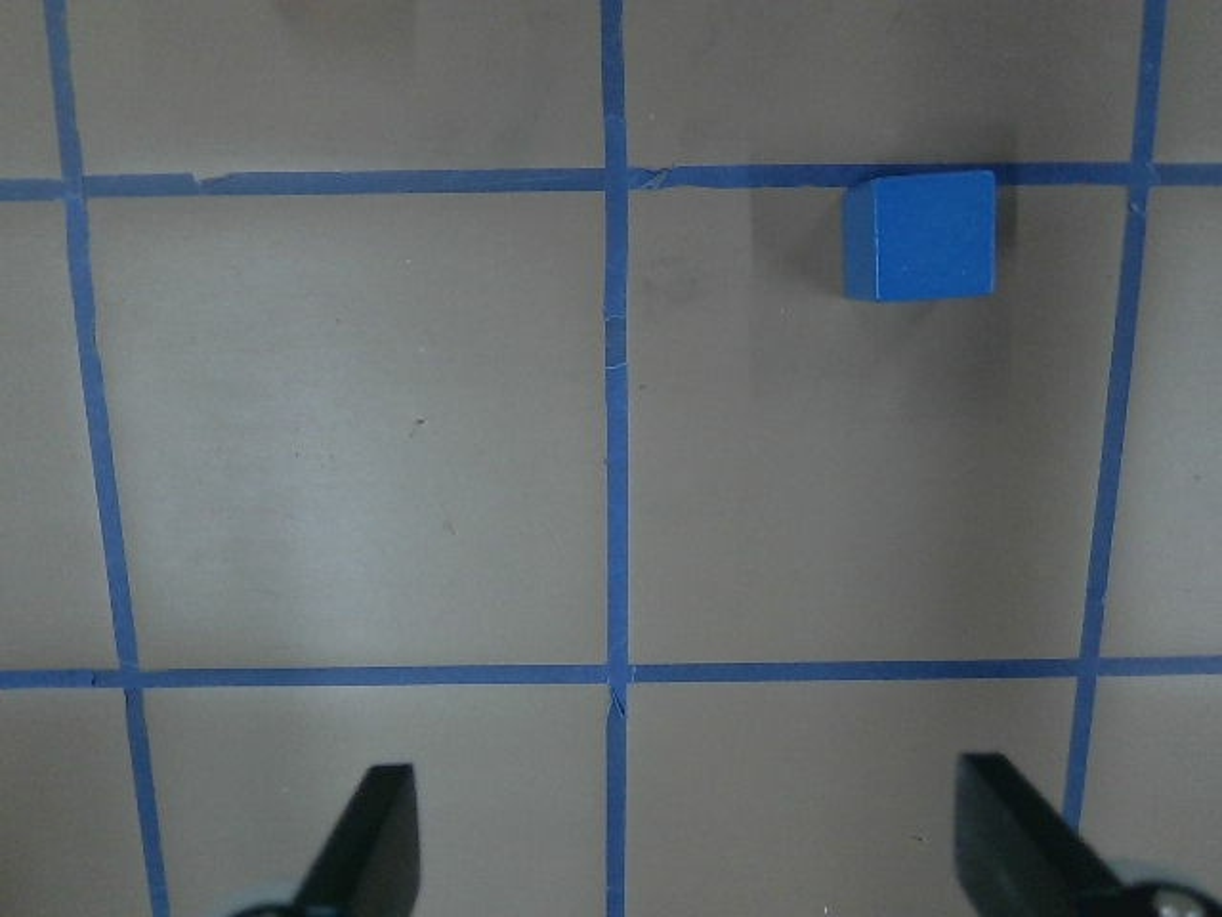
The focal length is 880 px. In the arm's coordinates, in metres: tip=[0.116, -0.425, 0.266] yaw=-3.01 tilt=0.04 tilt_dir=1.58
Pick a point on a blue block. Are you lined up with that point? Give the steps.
Blue block: pixel (919, 230)
Going straight down, the gripper lands at: (644, 501)
Error right in the image ~ 0.111 m
Error up in the image ~ 0.121 m
Image right, in the arm's axes = (cos(yaw), sin(yaw)) = (cos(-3.01), sin(-3.01)) = (-0.991, -0.131)
Image up, in the arm's axes = (-sin(yaw), cos(yaw)) = (0.131, -0.991)
Move = error right * image right + error up * image up = 0.111 * (-0.991, -0.131) + 0.121 * (0.131, -0.991) = (-0.094, -0.134) m
Target = tip + move = (0.116, -0.425) + (-0.094, -0.134) = (0.022, -0.559) m
Distance to move = sqrt((-0.094)**2 + (-0.134)**2) = 0.164 m
Lined up (within 0.02 m)? 0.164 >= 0.02, so no
